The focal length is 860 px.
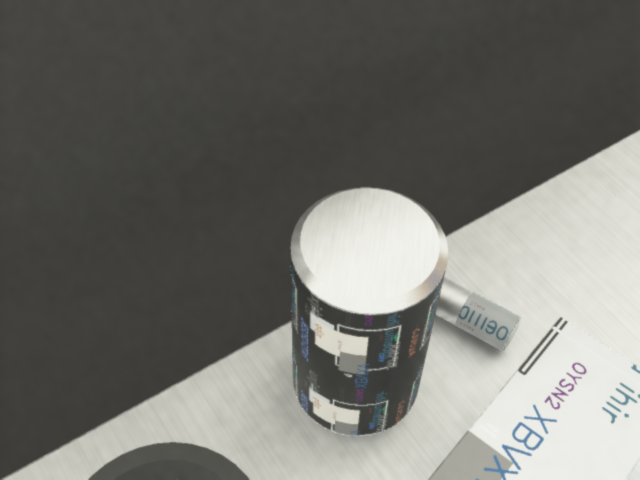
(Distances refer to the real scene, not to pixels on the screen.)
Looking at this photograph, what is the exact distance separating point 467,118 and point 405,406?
1.061 feet

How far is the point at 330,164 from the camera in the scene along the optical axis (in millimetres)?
621

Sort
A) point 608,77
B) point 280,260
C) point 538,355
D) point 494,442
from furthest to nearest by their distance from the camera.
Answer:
point 608,77 > point 280,260 > point 538,355 > point 494,442

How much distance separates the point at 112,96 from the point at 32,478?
199 millimetres

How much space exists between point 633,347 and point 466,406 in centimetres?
10.2

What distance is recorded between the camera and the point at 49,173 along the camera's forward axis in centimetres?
47.3

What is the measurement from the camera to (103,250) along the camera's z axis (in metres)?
0.544

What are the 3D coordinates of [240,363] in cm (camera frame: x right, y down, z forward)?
(-4.2, 6.6, 46.1)

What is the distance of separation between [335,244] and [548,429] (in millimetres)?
119

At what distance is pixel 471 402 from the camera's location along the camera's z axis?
0.449 meters

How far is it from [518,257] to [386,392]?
0.151m

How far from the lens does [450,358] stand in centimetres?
46.5

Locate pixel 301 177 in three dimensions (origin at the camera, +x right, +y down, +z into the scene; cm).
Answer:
(-1.3, -4.4, 61.2)

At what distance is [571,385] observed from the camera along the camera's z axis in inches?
14.79

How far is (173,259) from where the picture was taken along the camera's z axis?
59.2 cm

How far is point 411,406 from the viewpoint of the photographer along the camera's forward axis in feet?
1.442

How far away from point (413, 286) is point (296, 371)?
102 millimetres

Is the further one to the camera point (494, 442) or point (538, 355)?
point (538, 355)

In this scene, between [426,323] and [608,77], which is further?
[608,77]

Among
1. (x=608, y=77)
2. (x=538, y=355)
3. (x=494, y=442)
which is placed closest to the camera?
(x=494, y=442)

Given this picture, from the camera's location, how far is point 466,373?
0.460 metres

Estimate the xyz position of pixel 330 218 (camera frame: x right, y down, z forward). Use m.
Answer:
(0.004, -0.009, 0.366)

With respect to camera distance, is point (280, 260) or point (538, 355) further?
point (280, 260)
